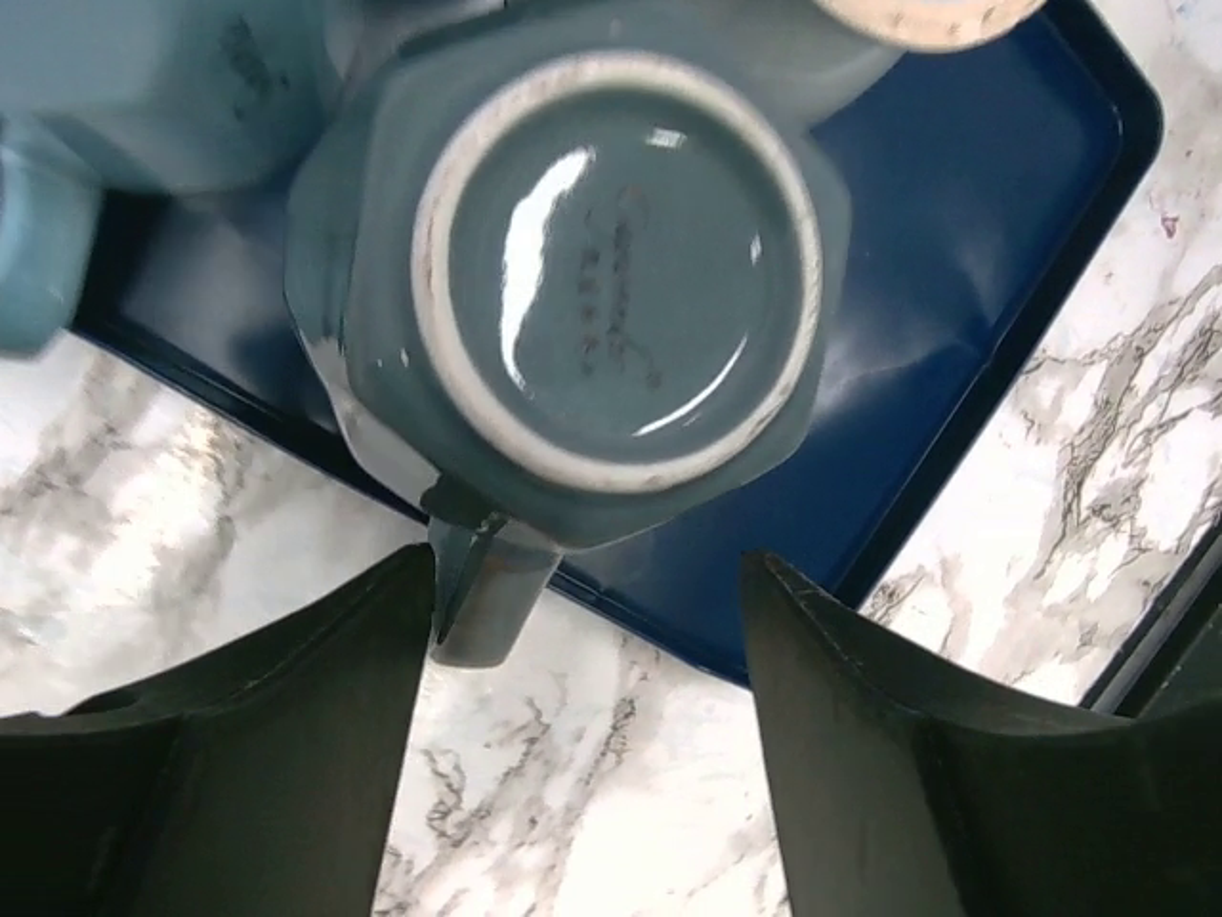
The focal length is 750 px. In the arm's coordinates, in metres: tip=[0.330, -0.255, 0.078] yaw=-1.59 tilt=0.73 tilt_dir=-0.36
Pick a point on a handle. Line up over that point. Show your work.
Handle: at (484, 589)
Spot straight below the gripper: (530, 496)
Offset right in the image ≈ -0.021 m
Offset up in the image ≈ 0.002 m
Image right, in the arm's axes = (cos(yaw), sin(yaw)) = (cos(-1.59), sin(-1.59)) = (-0.019, -1.000)
Image up, in the arm's axes = (-sin(yaw), cos(yaw)) = (1.000, -0.019)
Move = offset right × image right + offset up × image up = -0.021 × (-0.019, -1.000) + 0.002 × (1.000, -0.019) = (0.002, 0.021) m
New position = tip + move = (0.330, -0.255) + (0.002, 0.021) = (0.332, -0.234) m
Length of the move = √(0.002² + 0.021²) = 0.021 m
Already lined up (within 0.02 m)? 0.021 ≥ 0.02, so no
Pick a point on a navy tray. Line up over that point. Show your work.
Navy tray: at (953, 384)
Spot straight below the gripper: (530, 496)
Offset right in the image ≈ 0.134 m
Offset up in the image ≈ 0.028 m
Image right, in the arm's axes = (cos(yaw), sin(yaw)) = (cos(-1.59), sin(-1.59)) = (-0.019, -1.000)
Image up, in the arm's axes = (-sin(yaw), cos(yaw)) = (1.000, -0.019)
Move = offset right × image right + offset up × image up = 0.134 × (-0.019, -1.000) + 0.028 × (1.000, -0.019) = (0.025, -0.135) m
New position = tip + move = (0.330, -0.255) + (0.025, -0.135) = (0.355, -0.390) m
Length of the move = √(0.025² + (-0.135)²) = 0.137 m
Already lined up (within 0.02 m)? 0.137 ≥ 0.02, so no
